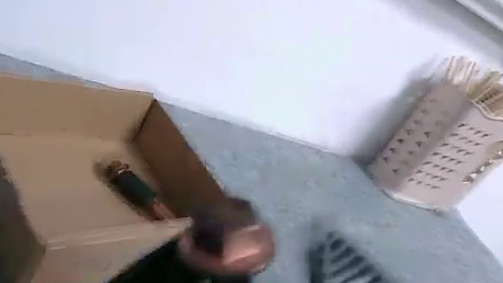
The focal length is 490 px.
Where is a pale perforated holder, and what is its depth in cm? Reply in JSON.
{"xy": [448, 145], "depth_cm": 64.5}
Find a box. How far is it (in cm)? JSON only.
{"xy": [32, 137], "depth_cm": 38.9}
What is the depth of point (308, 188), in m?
0.591
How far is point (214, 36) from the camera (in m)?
0.517
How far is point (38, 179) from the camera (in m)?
0.357
